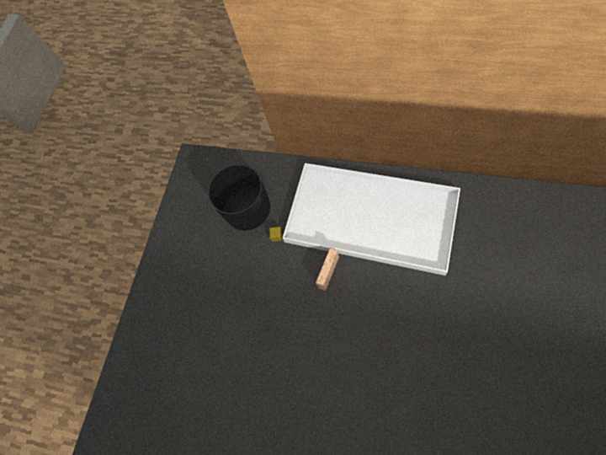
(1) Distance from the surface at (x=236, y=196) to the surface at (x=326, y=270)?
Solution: 221 millimetres
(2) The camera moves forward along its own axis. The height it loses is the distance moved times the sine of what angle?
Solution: 66 deg
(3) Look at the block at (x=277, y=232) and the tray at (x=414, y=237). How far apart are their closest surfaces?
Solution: 4 millimetres
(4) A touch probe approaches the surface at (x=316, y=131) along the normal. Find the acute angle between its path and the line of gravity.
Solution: 90 deg
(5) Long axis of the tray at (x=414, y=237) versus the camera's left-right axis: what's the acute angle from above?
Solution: 15 deg
